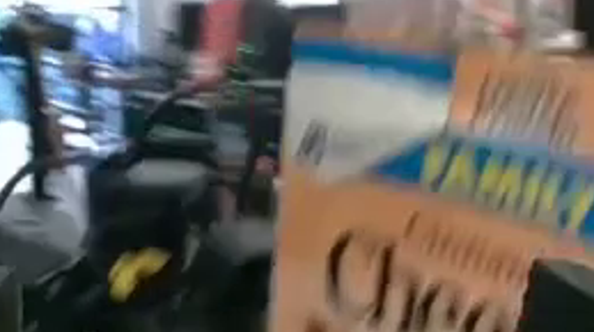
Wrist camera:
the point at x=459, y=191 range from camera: 28 cm
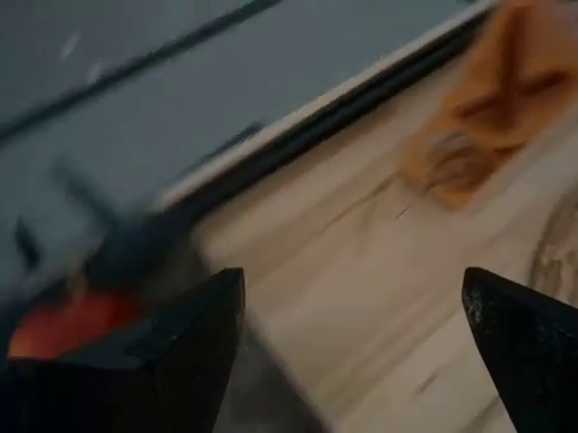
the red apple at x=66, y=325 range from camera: 23 cm
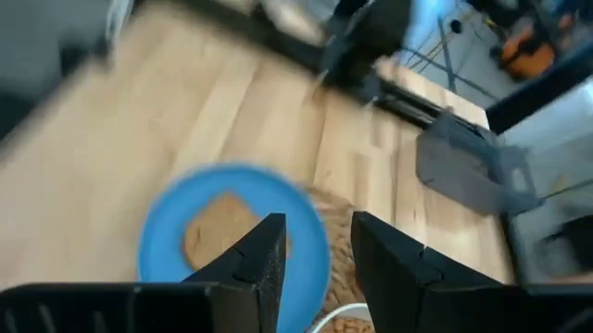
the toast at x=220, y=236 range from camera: 31 cm
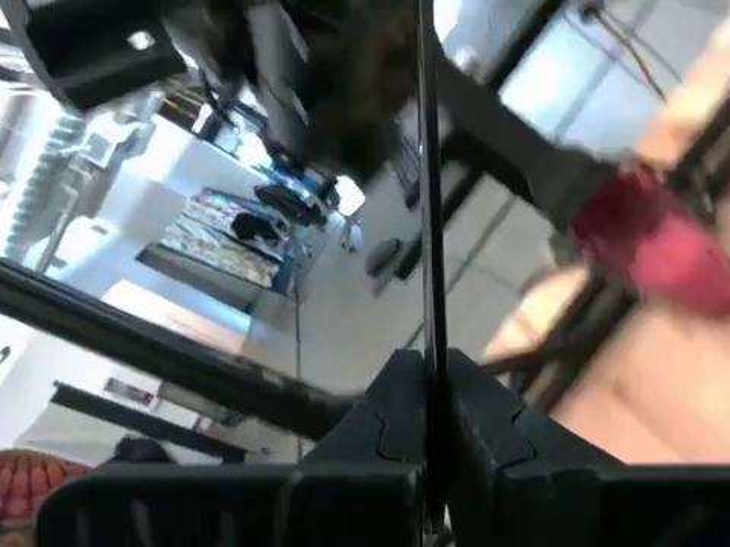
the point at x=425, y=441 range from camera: 7 cm
